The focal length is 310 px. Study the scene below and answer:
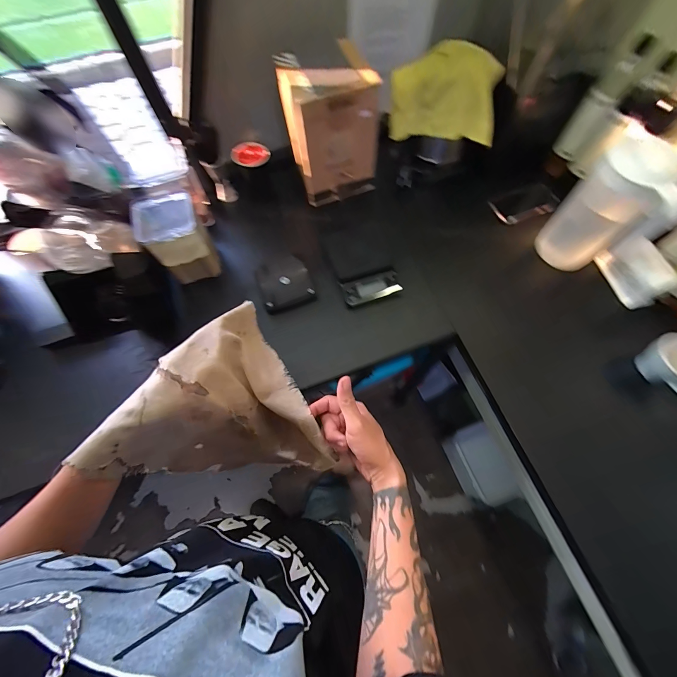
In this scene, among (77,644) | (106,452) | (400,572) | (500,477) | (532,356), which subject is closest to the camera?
(77,644)

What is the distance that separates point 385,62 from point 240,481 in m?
1.61

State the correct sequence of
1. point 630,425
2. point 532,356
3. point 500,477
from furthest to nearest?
point 500,477
point 532,356
point 630,425

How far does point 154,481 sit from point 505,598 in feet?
4.91

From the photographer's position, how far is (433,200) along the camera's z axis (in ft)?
2.83

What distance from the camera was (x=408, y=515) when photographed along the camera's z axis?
14.04 inches

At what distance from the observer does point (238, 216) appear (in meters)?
0.85

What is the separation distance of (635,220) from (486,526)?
4.242 ft

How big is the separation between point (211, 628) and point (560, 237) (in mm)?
870

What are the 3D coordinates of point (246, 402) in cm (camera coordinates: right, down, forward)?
(-12.9, 8.9, 43.1)

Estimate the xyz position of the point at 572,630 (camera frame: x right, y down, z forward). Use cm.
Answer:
(82.5, 102.7, 108.6)

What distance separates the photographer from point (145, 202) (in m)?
0.61

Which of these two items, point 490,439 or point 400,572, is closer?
point 400,572

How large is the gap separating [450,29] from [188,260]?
0.91 m

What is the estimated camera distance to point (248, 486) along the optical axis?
1.40 meters

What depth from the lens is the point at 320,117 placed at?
0.61 meters

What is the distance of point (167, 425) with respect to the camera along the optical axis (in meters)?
0.39

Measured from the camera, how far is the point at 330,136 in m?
0.66

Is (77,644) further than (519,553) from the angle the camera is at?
No

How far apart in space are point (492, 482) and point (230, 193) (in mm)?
1312

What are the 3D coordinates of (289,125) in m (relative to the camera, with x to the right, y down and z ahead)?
(-0.104, -0.455, 0.658)

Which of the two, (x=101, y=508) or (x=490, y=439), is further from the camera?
(x=490, y=439)

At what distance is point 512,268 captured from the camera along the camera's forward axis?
76.4 cm
